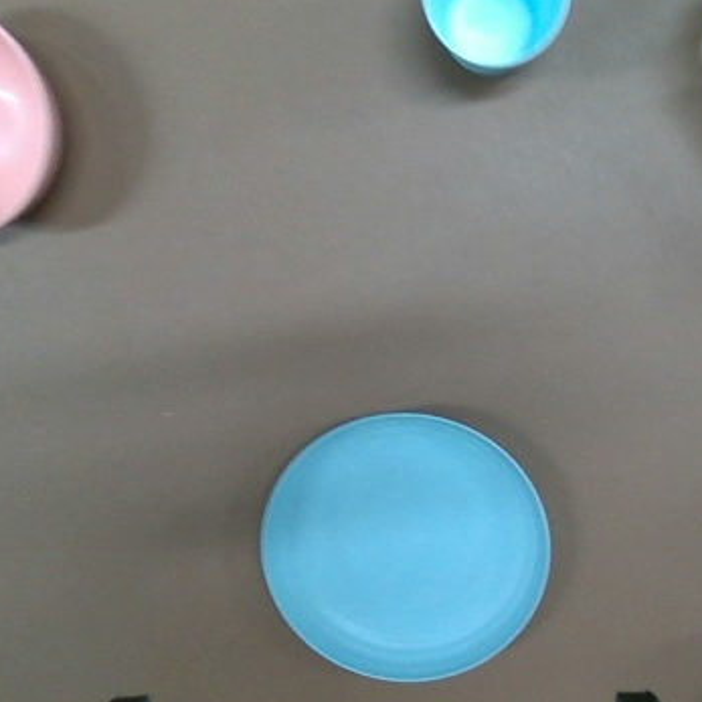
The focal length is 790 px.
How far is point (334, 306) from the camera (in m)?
0.525
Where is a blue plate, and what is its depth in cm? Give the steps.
Pixel: (405, 547)
Opposite edges: (261, 547), (549, 547)
Apparent size = 549 − 261 = 288 px
Physical size ≈ 20.3 cm
Distance from the camera = focal length × physical size / apparent size = 790 × 20.3 / 288 = 55.7 cm
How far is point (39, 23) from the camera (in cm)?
49.0
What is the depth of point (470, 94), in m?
0.492
